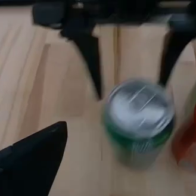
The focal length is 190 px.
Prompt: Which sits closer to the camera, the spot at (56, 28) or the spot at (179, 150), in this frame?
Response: The spot at (56, 28).

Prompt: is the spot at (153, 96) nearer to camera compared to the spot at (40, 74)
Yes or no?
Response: Yes.

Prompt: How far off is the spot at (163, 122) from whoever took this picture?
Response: 141 mm.

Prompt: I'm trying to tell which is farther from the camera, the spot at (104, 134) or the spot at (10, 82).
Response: The spot at (10, 82).

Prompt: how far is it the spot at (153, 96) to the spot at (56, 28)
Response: 112 mm.

